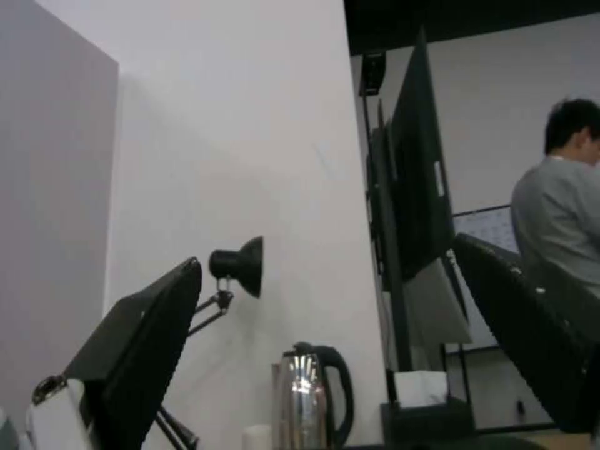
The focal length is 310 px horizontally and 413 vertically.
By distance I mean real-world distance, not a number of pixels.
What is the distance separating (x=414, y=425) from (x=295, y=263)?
1.514 ft

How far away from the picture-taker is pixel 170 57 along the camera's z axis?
110.0 centimetres

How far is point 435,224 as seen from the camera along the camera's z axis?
89.2 centimetres

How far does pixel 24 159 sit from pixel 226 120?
0.543m

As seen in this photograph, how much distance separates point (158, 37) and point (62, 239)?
64.0cm

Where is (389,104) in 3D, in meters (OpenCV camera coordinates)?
(0.870, -0.901, 3.012)

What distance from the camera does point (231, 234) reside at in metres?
0.999

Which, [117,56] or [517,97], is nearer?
[117,56]

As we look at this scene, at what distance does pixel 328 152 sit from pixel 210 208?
1.346ft

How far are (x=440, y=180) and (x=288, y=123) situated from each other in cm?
49.3

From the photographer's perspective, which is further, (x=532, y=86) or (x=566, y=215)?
(x=532, y=86)

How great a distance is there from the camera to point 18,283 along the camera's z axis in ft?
2.274

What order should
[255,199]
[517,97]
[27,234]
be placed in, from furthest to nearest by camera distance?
[517,97], [255,199], [27,234]

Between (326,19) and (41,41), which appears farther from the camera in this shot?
(326,19)

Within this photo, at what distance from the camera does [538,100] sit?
2.923 m

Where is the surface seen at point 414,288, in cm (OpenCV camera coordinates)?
(66.3, 27.3, 177.7)

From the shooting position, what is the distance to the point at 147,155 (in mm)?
1046

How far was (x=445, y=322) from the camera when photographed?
66.07 inches

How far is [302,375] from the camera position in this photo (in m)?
0.754

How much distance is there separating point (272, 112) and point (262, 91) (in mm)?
72

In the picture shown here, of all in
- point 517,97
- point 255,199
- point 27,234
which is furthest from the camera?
point 517,97

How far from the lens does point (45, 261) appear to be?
76.5 centimetres

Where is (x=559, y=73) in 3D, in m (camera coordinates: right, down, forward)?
(2.516, -1.115, 2.960)
